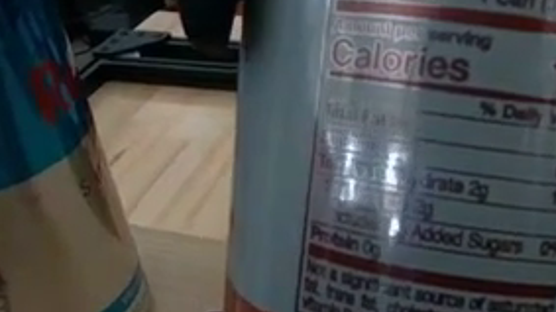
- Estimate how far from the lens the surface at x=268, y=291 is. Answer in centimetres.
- 7.5 centimetres
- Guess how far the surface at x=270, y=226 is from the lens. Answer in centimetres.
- 7.6 centimetres
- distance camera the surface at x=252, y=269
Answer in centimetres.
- 7.8 centimetres
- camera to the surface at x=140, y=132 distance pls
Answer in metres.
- 0.605 metres
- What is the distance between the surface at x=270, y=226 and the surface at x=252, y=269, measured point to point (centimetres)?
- 0.6 centimetres
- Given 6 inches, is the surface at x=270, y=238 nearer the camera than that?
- Yes
